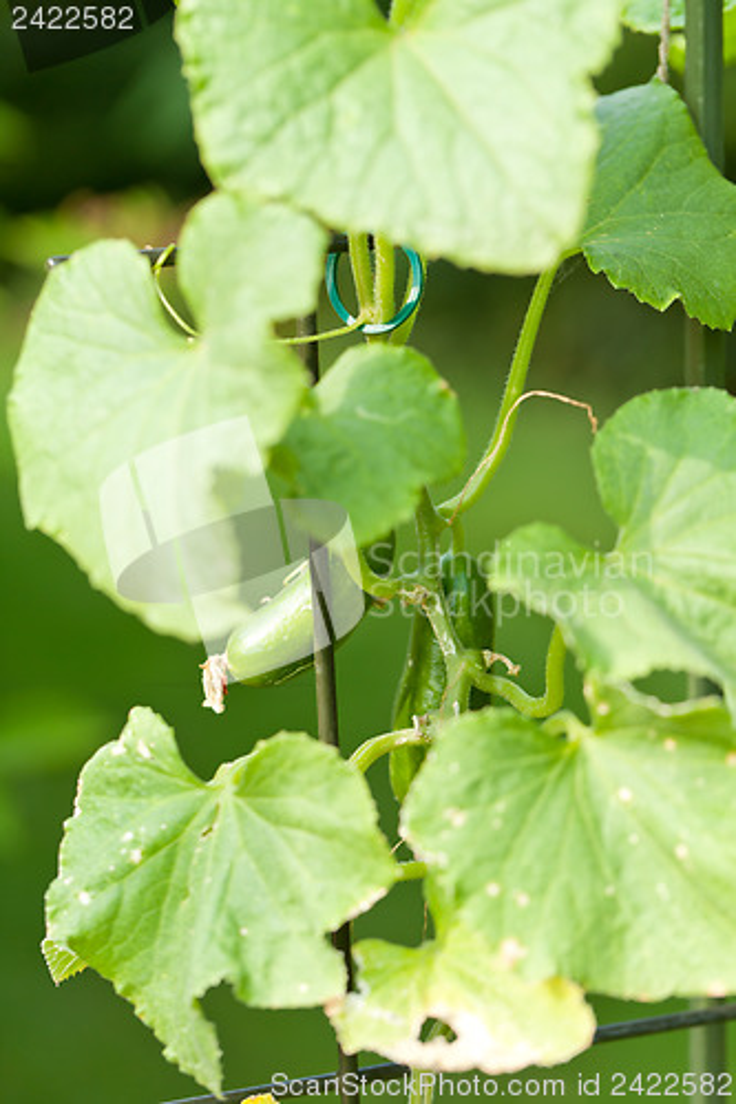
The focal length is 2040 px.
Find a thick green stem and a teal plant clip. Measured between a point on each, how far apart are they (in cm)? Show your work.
Thick green stem: pixel (507, 400), depth ~ 61.2 cm
Teal plant clip: pixel (403, 310), depth ~ 56.3 cm
Gap in the image plane ~ 3.9 cm
Depth gap = 61.2 - 56.3 = 4.9 cm
Straight-line distance = sqrt(gap in the image plane**2 + depth gap**2) = sqrt(3.9**2 + 4.9**2) = 6.3 cm
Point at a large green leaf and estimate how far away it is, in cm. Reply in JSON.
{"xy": [160, 387], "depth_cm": 49.4}
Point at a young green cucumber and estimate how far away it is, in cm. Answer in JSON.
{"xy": [469, 608], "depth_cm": 63.6}
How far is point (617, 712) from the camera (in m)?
0.522
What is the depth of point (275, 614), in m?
0.611
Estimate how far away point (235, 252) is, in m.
0.487
